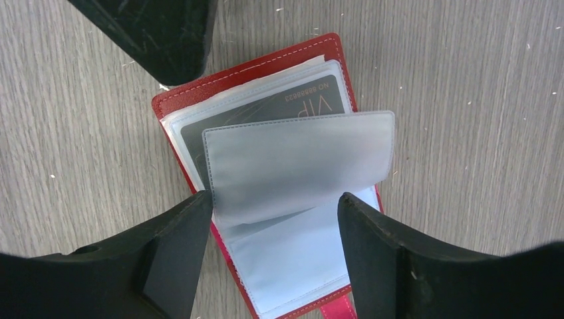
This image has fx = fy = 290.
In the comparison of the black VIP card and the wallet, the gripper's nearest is the wallet.
